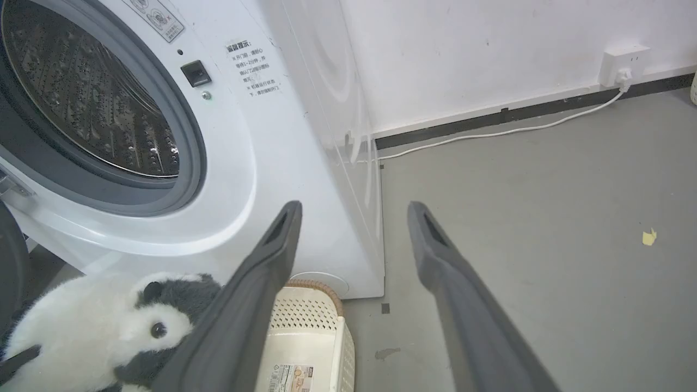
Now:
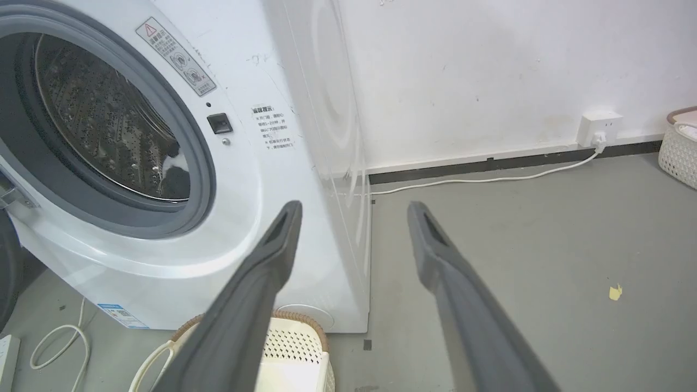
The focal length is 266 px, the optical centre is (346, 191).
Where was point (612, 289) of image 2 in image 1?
[645, 234]
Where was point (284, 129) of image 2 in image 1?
[266, 68]
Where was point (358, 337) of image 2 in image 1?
[375, 301]
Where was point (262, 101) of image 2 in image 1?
[236, 35]
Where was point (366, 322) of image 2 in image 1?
[382, 285]
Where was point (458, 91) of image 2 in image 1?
[465, 36]
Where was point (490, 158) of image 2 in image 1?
[504, 108]
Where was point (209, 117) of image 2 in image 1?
[183, 68]
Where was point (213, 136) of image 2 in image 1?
[192, 91]
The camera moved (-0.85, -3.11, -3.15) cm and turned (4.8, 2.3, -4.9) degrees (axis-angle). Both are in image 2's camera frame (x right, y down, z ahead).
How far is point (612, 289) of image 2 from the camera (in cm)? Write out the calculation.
Match in image 1: (645, 234)
Lens distortion: too large to triangulate
Depth ≈ 50.9 cm
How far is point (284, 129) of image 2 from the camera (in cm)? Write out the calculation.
Match in image 1: (266, 68)
Lens distortion: small
Corrected for the turn = (266, 68) rotated by (-4.8, -2.3, 4.9) degrees = (267, 86)
Disparity in y = 86 - 129 = -43 px
Pixels from centre = 86 - 191 = -105 px
Depth = (focal length * move down - pixels from centre * move ahead) / disparity = (266 * (-3.11) - (-105) * (-3.15)) / (-43) = (-827.26 - 330.75) / (-43) = -1158.01 / (-43) = 26.9 cm
